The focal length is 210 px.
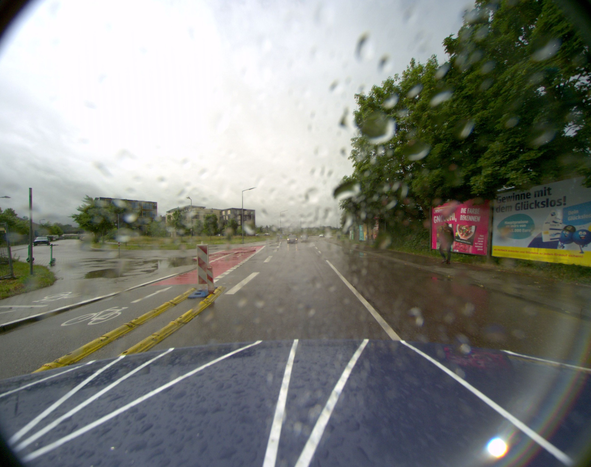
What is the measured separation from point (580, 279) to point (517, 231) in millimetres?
2220

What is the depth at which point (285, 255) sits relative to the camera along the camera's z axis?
51.0ft

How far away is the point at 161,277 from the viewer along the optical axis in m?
8.45

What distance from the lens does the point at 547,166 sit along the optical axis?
5.38 metres

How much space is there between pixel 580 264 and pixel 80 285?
15.5 metres

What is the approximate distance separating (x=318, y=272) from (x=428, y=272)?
442 cm

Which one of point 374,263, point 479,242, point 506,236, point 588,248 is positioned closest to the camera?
point 588,248

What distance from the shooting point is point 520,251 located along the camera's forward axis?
7.29m

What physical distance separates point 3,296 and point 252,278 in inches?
251

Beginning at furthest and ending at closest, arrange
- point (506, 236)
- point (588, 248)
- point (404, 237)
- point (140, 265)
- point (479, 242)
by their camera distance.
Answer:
1. point (404, 237)
2. point (140, 265)
3. point (479, 242)
4. point (506, 236)
5. point (588, 248)

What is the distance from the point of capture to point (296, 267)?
32.1 ft

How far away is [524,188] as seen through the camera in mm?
5064

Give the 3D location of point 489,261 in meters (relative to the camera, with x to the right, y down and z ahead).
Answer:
(7.86, 1.04, 8.47)

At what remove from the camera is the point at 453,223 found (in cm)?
1058

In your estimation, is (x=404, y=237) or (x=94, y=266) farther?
(x=404, y=237)

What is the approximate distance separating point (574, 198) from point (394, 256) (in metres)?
8.22

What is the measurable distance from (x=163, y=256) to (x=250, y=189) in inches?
738

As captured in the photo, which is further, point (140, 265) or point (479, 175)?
point (140, 265)

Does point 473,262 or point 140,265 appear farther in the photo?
point 140,265

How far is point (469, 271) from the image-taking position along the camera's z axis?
938cm

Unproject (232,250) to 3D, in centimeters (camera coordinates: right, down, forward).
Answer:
(-659, 150, 2144)

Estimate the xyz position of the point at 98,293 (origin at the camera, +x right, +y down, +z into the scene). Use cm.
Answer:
(-593, 171, 622)

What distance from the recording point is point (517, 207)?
24.6ft
